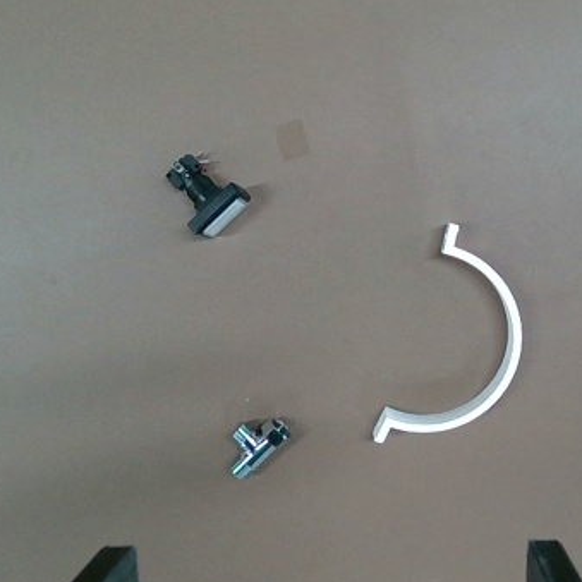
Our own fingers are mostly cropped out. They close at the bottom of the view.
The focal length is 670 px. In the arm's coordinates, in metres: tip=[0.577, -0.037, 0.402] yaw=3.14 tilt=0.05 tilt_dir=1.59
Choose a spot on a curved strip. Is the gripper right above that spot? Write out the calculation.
Curved strip: pixel (394, 419)
Where the gripper would land: (365, 316)
Offset right in the picture ≈ 0.022 m
Offset up in the picture ≈ -0.087 m
Picture right, in the arm's axes = (cos(yaw), sin(yaw)) = (cos(3.14), sin(3.14)) = (-1.000, 0.002)
Picture up, in the arm's axes = (-sin(yaw), cos(yaw)) = (-0.002, -1.000)
Move = offset right · picture right + offset up · picture up = 0.022 · (-1.000, 0.002) + (-0.087) · (-0.002, -1.000) = (-0.022, 0.087) m
New position = tip + move = (0.577, -0.037) + (-0.022, 0.087) = (0.555, 0.050) m
Distance to move = √((-0.022)² + 0.087²) = 0.090 m
Lined up (within 0.02 m)? 0.090 ≥ 0.02, so no
